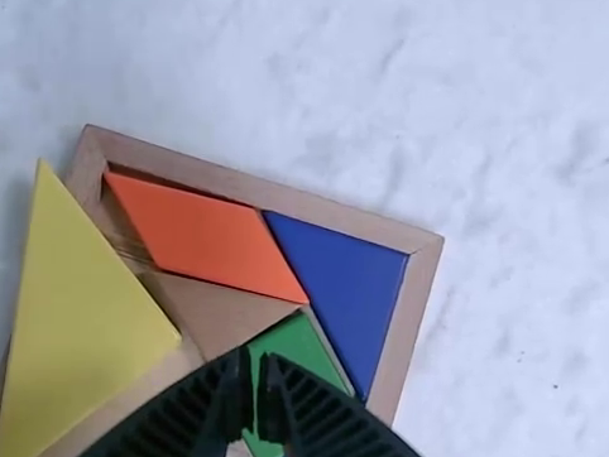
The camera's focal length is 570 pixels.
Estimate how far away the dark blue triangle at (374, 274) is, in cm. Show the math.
Real size ≈ 3.5 cm
Edges: (312, 308), (408, 257)
Size in the image = √((408 - 312)² + (308 - 257)²) = 109 px
Depth = focal length × real size / size in the image = 570 × 3.5 / 109 = 18.3 cm
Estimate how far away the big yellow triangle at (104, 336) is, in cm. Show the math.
Real size ≈ 4.9 cm
Edges: (14, 323), (177, 348)
Size in the image = √((177 - 14)² + (348 - 323)²) = 165 px
Depth = focal length × real size / size in the image = 570 × 4.9 / 165 = 16.9 cm
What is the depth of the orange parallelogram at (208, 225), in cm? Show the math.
Real size ≈ 2.6 cm
Edges: (196, 277), (216, 198)
Size in the image = √((216 - 196)² + (277 - 198)²) = 81 px
Depth = focal length × real size / size in the image = 570 × 2.6 / 81 = 18.3 cm
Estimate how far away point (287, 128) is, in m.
0.19
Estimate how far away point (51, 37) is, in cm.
19.5
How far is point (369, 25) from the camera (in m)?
0.20
